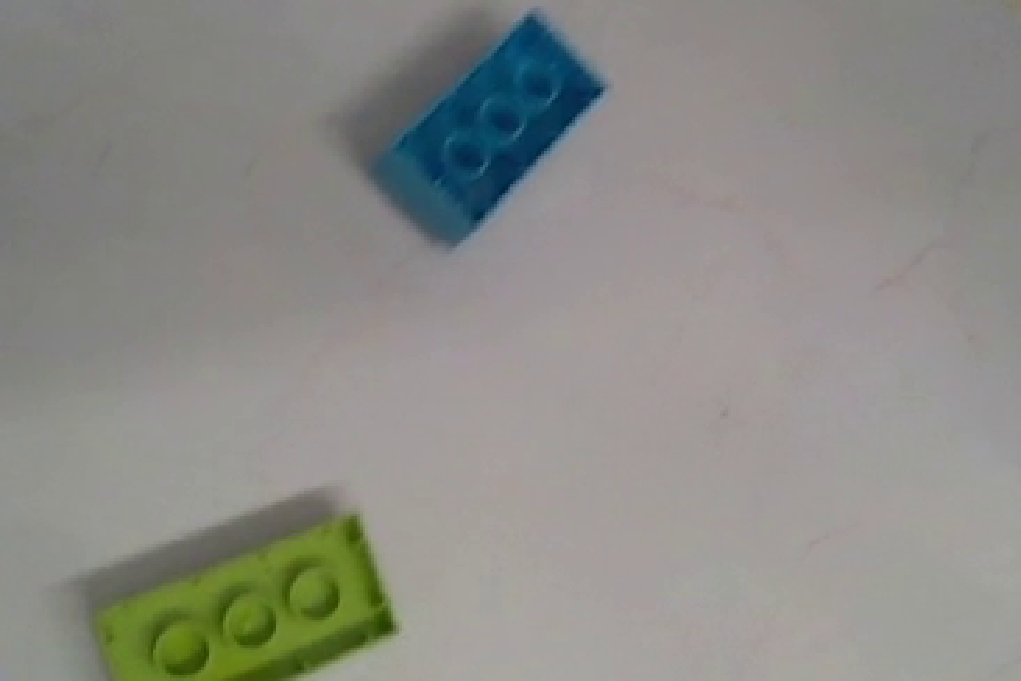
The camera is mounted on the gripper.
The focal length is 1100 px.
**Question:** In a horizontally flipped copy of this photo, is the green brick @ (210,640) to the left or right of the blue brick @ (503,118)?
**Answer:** right

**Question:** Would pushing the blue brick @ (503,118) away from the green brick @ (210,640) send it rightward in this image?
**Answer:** yes

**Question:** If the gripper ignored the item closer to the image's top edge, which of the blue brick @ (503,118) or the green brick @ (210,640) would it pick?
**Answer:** the green brick

